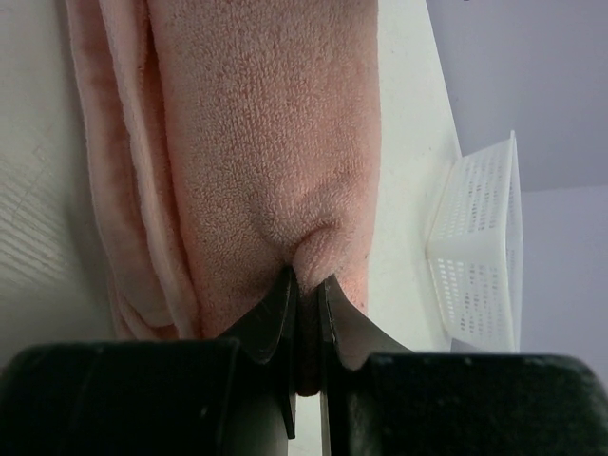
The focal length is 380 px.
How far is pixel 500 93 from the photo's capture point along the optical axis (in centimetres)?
67.7

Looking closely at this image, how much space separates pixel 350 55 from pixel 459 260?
1.375ft

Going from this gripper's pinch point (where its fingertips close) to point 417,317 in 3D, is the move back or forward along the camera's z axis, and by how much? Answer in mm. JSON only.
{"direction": "forward", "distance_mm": 345}

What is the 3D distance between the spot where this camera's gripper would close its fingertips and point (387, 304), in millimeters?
275

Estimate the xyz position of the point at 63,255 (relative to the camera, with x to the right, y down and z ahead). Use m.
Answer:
(-0.091, 0.008, 0.135)

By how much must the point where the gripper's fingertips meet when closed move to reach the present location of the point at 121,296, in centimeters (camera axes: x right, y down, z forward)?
(-7.5, 0.7, 0.0)

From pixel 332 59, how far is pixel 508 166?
1.724 ft

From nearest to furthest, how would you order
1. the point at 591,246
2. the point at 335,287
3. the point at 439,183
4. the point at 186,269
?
the point at 335,287 → the point at 186,269 → the point at 439,183 → the point at 591,246

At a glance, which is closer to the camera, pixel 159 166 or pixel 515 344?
pixel 159 166

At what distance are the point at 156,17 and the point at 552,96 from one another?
732 millimetres

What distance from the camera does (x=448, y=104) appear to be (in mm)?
694

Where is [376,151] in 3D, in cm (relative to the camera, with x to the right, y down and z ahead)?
(2.6, -3.2, 14.7)

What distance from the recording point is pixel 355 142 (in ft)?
0.456

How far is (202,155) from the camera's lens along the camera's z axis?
13.1 centimetres

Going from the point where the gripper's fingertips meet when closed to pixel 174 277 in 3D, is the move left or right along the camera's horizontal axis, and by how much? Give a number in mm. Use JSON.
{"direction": "left", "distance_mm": 52}

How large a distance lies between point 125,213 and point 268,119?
0.069 m

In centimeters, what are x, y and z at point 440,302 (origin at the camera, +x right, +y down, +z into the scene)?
(19.9, 10.6, 57.6)

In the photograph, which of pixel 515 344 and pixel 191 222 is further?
pixel 515 344

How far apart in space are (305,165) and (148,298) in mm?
84

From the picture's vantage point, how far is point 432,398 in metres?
0.031

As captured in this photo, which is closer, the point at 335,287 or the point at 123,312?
the point at 335,287

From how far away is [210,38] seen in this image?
4.80 inches

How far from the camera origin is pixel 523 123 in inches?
27.98

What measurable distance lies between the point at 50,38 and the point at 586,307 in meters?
0.801

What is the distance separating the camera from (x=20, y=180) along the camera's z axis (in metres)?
0.125

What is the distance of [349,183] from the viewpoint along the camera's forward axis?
0.138 meters

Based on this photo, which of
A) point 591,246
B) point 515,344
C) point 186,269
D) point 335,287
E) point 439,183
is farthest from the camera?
point 591,246
